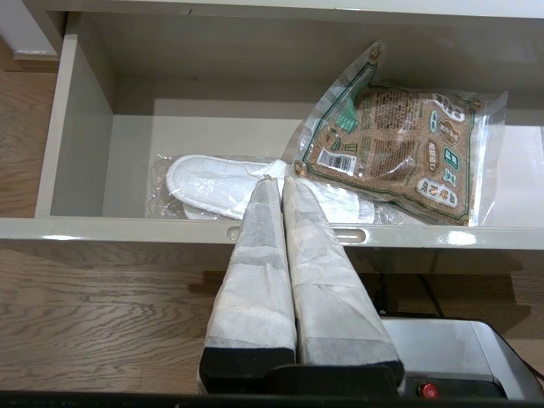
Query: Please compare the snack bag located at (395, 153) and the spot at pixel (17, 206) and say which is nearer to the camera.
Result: snack bag located at (395, 153)
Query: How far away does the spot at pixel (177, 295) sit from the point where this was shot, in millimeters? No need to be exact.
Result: 948
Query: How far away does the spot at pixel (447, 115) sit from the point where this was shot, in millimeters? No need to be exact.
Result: 587
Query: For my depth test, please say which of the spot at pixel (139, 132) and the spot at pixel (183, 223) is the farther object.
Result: spot at pixel (139, 132)
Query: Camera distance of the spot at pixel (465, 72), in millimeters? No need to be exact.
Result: 577
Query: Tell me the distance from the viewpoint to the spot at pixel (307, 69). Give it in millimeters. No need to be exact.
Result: 589
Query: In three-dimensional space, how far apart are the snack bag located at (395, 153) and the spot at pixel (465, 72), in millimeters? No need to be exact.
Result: 175
